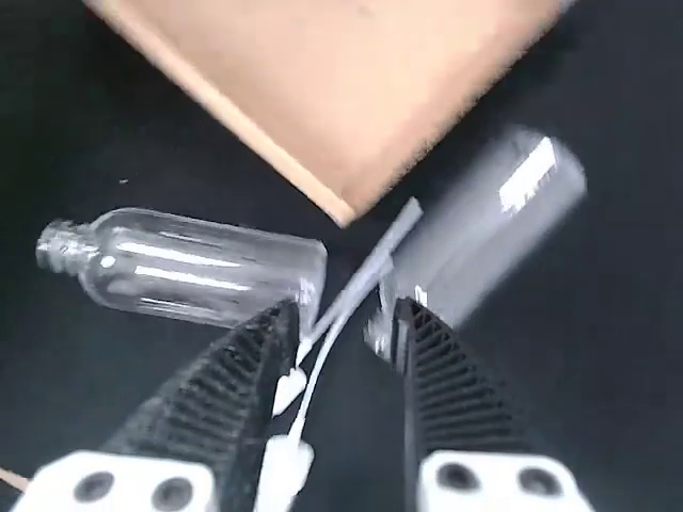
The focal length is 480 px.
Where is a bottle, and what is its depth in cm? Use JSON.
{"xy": [139, 260], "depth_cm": 18.6}
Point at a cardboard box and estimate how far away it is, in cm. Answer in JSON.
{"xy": [339, 90], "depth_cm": 21.4}
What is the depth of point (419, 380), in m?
0.102
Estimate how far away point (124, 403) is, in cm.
23.0
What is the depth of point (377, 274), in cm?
22.9
